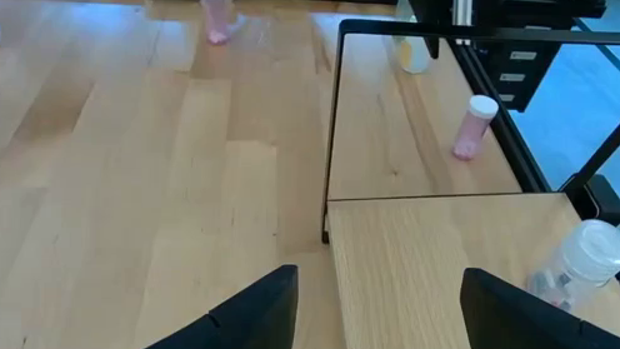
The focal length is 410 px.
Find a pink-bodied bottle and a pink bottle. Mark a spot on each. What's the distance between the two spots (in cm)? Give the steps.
Pink-bodied bottle: at (481, 111), depth ≈ 36.5 cm
Pink bottle: at (214, 5), depth ≈ 45.3 cm
Difference in the image plane ≈ 30.6 cm
Depth difference = 45.3 − 36.5 = 8.8 cm
Straight-line distance = √(difference in the image plane² + depth difference²) = √(30.6² + 8.8²) = 31.8 cm
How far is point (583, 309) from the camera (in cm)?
26.6
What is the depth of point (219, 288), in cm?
29.6
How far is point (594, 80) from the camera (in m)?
2.044
